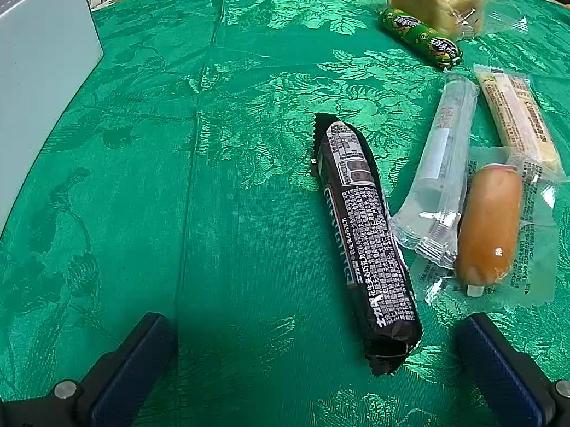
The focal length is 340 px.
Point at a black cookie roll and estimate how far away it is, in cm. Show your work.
Location: (364, 243)
Edges: (337, 248), (392, 233)
Size in pixels = sqrt((392 - 337)**2 + (248 - 233)**2) = 57 px
Real size ~ 2.0 cm
Depth = focal length * real size / size in pixels = 340 * 2.0 / 57 = 11.9 cm
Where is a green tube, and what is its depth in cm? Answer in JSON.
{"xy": [422, 38], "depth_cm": 21.9}
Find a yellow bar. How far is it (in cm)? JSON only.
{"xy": [517, 117], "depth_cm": 16.1}
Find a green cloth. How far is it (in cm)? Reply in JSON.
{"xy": [211, 227], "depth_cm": 13.8}
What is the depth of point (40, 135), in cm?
17.4
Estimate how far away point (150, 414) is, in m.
0.092
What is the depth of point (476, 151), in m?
0.164
